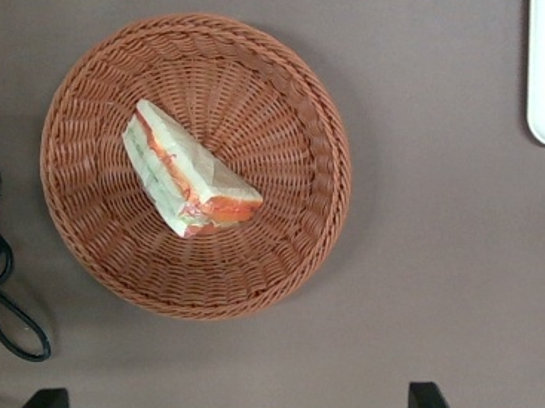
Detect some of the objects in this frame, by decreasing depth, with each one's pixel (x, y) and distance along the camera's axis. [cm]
- brown wicker basket: [244, 94]; 56.2 cm
- packaged bread: [195, 193]; 47.4 cm

